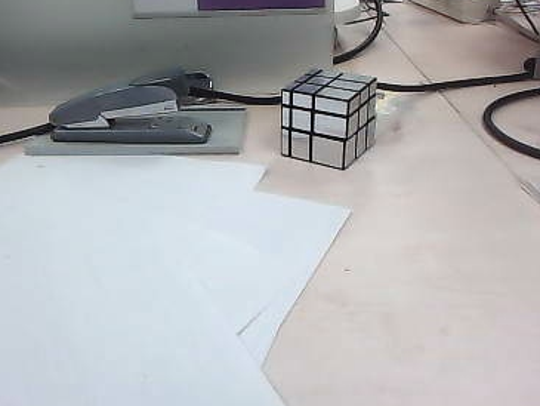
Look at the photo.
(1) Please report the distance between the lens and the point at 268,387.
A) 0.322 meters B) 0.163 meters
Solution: A
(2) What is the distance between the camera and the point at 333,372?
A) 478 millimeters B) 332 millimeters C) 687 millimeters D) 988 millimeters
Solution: B
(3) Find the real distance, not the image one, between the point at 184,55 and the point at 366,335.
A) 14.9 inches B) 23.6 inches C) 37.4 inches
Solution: A
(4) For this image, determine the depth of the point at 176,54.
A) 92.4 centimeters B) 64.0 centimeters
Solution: B
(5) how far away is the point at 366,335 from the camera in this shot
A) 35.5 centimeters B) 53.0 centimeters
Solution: A
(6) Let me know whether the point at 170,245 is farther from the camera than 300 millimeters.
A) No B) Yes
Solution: B
